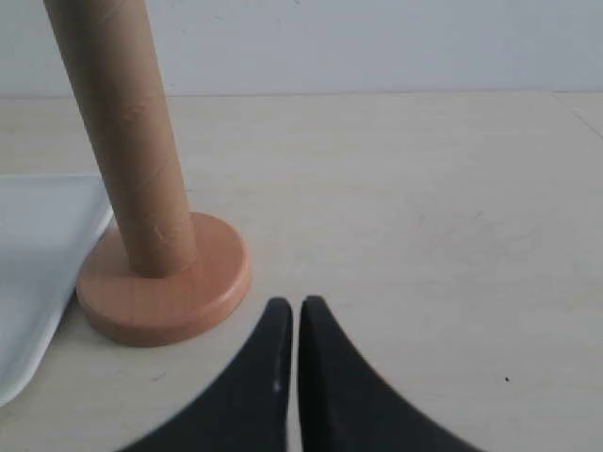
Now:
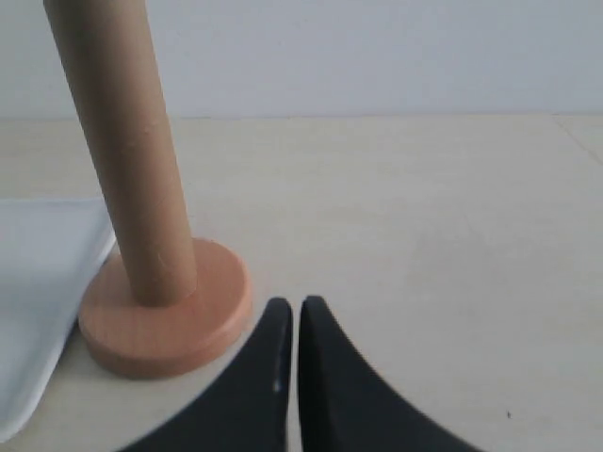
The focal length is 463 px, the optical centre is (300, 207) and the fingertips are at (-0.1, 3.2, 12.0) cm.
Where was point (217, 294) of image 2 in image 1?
[215, 265]
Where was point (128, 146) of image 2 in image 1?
[124, 119]
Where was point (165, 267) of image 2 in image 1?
[162, 239]
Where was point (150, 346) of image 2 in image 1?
[148, 315]
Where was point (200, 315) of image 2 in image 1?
[198, 286]
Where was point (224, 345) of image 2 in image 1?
[223, 313]
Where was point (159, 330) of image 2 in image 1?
[157, 299]
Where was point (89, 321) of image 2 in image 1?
[87, 292]
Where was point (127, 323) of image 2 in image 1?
[125, 293]
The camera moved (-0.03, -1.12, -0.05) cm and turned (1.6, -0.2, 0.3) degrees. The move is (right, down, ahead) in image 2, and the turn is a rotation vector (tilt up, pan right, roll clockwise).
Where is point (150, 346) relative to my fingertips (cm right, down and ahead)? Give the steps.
Same point in image 1: (148, 315)
Lens distortion: small, but the shift is too small to rely on once the turn is undone
Depth by eye ≈ 31.7 cm
Right of the camera = (x − centre x) × depth / focal length = (150 − 300) × 31.7 / 463 = -10.3 cm
Down from the camera = (y − centre y) × depth / focal length = (346 − 207) × 31.7 / 463 = 9.5 cm
Offset = (right, down, depth) − fingertips = (-10.3, 9.5, 31.7) − (-0.1, 3.2, 12.0) = (-10.2, 6.3, 19.7) cm
If I closed now, would that point be between the fingertips? no
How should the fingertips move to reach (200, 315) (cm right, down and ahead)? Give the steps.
Same point in image 1: (198, 286)
Lens distortion: small
With the camera's turn undone = (198, 286) rotated by (-1.6, 0.2, -0.3) degrees = (200, 300)
Parallax in y = 300 − 315 = -15 px
Pixels from centre = 300 − 207 = 93 px
Depth = (focal length × move down − pixels from centre × move ahead) / parallax = (463 × (-1.12) − 93 × (-0.05)) / (-15) = (-518.56 − (-4.65)) / (-15) = -513.91 / (-15) = 34.3 cm
Right of the camera = (x − centre x) × depth / focal length = (200 − 300) × 34.3 / 463 = -7.4 cm
Down from the camera = (y − centre y) × depth / focal length = (315 − 207) × 34.3 / 463 = 8.0 cm
Offset = (right, down, depth) − fingertips = (-7.4, 8.0, 34.3) − (-0.1, 3.2, 12.0) = (-7.3, 4.8, 22.3) cm
If I closed now, would that point be between the fingertips? no
